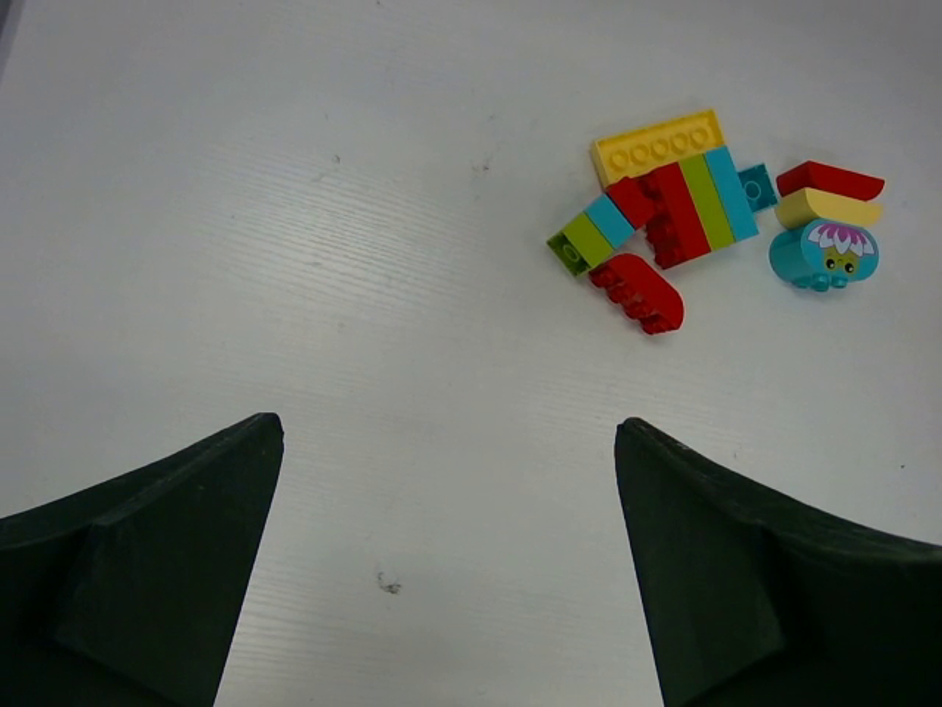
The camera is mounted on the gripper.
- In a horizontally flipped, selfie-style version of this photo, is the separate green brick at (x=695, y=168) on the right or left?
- left
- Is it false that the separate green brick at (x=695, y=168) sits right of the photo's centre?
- no
